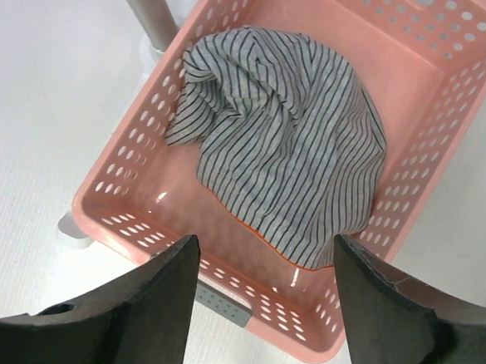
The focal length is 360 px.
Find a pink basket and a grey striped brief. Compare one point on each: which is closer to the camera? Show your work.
Pink basket: pixel (425, 47), depth ≈ 32.6 cm
Grey striped brief: pixel (277, 112), depth ≈ 25.8 cm
Depths: 25.8 < 32.6
Answer: grey striped brief
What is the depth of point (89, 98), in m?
0.32
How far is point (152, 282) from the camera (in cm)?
9.2
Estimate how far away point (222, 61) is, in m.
0.24
